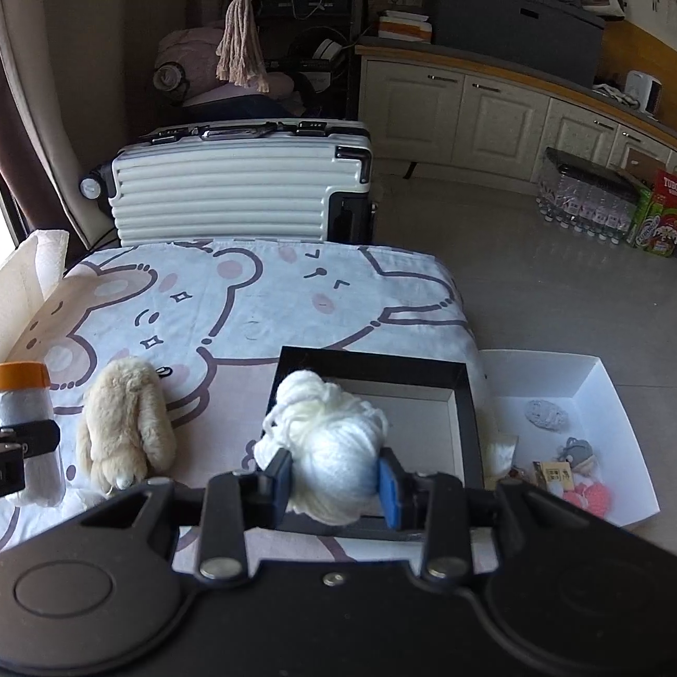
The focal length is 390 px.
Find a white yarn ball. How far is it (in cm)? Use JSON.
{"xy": [334, 433], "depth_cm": 13.6}
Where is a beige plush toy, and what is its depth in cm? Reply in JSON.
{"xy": [125, 433], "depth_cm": 33.9}
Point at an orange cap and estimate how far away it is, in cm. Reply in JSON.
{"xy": [10, 374], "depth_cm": 16.3}
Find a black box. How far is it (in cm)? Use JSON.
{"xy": [423, 398], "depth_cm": 45.0}
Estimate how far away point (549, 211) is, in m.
1.222
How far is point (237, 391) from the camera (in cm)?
45.3
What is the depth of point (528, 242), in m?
1.104
